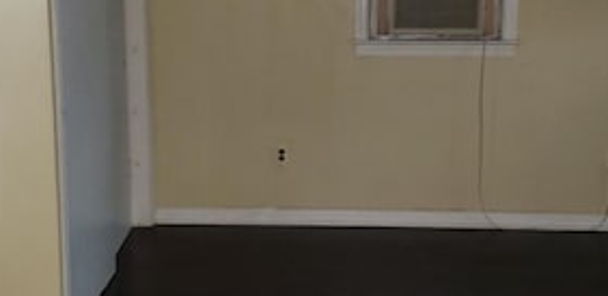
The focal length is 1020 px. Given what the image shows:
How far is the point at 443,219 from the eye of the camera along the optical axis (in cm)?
555

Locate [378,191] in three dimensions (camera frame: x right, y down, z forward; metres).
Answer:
(0.41, 0.24, 5.56)

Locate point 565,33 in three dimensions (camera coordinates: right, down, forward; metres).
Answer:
(1.37, -0.60, 5.31)

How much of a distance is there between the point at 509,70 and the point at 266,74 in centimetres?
129

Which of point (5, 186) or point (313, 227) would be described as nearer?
point (5, 186)

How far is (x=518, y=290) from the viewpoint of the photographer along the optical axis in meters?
4.56

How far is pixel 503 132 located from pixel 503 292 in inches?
46.3

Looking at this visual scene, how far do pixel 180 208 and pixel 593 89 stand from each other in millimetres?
2311

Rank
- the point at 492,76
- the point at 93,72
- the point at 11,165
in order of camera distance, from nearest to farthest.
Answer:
the point at 11,165
the point at 93,72
the point at 492,76

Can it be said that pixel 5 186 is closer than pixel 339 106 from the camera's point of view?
Yes

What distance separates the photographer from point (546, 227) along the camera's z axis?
550 centimetres

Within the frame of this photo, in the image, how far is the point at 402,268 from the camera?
4.85 meters

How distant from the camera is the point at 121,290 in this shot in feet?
14.9

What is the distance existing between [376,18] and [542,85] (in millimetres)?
944

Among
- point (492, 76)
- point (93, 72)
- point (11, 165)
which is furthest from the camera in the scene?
point (492, 76)

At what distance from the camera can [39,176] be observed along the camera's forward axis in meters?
3.62

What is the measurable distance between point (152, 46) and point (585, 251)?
2483 millimetres

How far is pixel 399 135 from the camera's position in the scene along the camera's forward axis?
5.50 meters

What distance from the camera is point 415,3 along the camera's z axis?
17.4 feet

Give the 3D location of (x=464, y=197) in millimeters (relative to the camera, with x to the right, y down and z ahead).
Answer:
(872, 270, 5526)

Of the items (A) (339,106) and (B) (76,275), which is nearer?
(B) (76,275)

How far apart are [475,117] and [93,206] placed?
2.11 meters

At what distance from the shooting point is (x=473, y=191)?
18.1 feet
